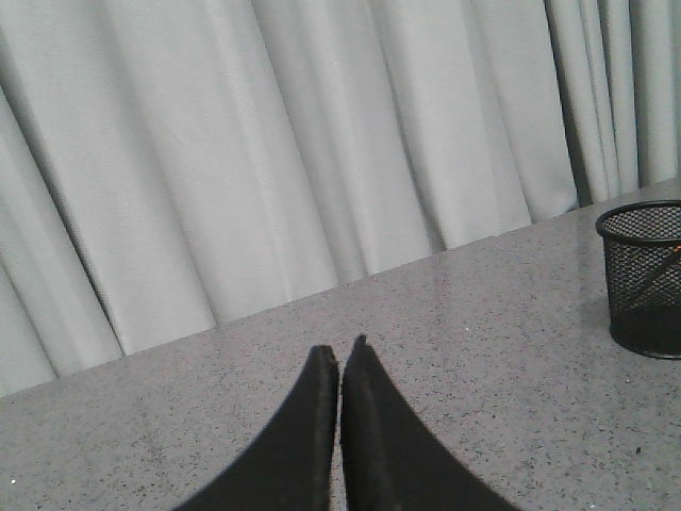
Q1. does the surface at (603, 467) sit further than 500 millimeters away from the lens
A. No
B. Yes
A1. A

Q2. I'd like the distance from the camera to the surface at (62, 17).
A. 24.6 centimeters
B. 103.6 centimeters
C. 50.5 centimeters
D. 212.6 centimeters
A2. C

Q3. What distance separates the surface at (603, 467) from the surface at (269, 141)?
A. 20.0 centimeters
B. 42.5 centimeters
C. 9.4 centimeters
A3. B

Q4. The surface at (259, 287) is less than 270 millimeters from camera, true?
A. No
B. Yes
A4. A

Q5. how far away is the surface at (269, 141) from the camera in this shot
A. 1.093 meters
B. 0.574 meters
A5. B

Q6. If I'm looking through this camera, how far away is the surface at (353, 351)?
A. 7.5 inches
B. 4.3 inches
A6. B

